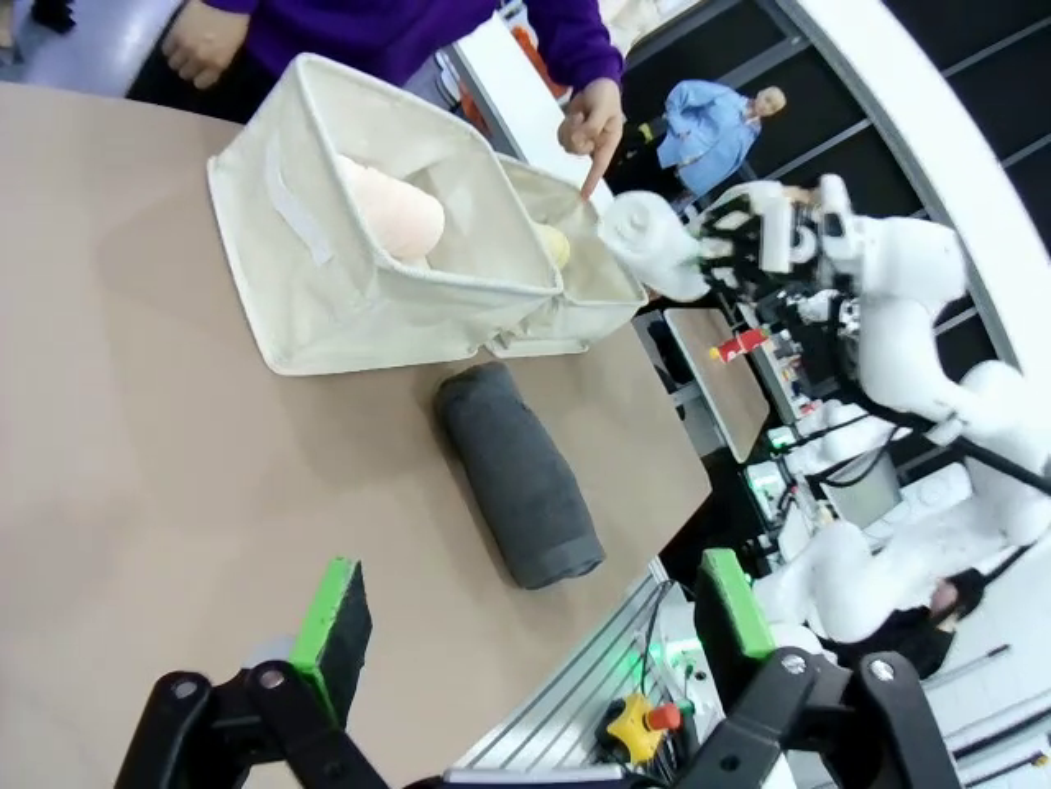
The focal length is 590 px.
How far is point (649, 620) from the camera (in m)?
1.006
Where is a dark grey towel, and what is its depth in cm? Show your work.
Pixel: (523, 484)
Edges: (470, 369), (566, 577)
Apparent size = √((566 - 470)² + (577 - 369)²) = 229 px
Actual size ≈ 20.0 cm
Depth = focal length × actual size / apparent size = 590 × 20.0 / 229 = 51.5 cm
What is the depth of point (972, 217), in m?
3.059
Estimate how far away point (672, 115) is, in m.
2.532
